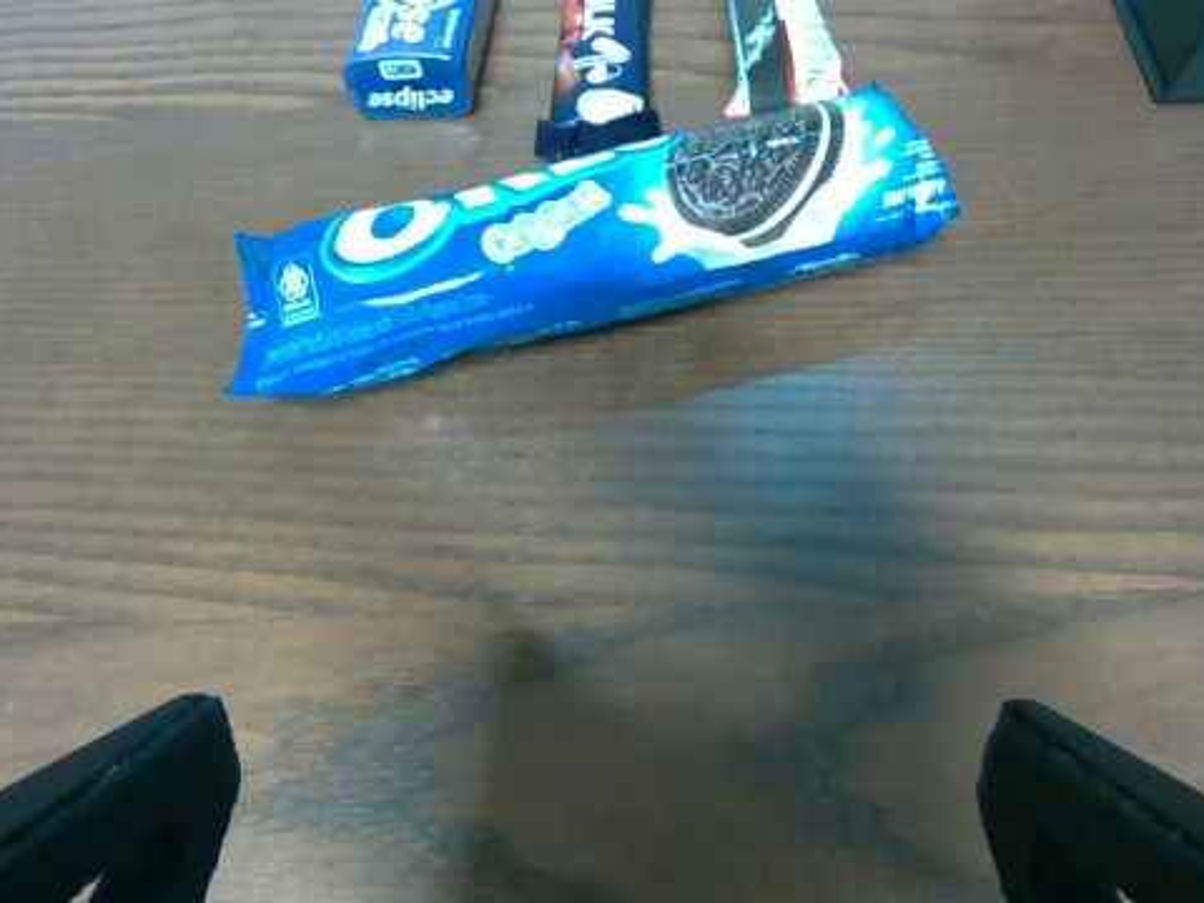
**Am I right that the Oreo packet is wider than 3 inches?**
no

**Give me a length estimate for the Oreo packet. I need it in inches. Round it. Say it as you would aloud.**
seven inches

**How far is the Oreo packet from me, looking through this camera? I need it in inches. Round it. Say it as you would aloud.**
eight inches

